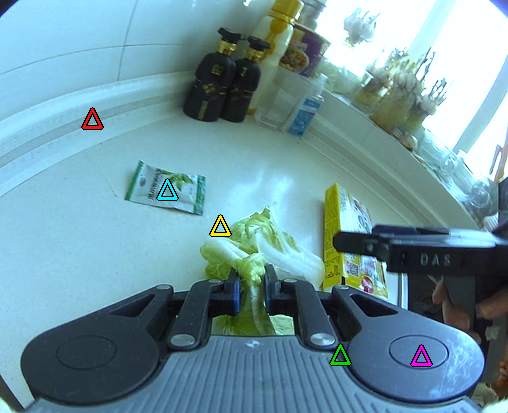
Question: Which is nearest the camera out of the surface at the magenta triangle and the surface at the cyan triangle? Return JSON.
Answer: {"answer": "surface at the magenta triangle"}

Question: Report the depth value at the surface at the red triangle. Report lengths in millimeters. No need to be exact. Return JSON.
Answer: {"answer_mm": 193}

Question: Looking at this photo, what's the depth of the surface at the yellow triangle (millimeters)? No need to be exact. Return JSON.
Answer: {"answer_mm": 204}

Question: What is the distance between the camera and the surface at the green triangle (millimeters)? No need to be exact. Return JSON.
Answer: {"answer_mm": 52}

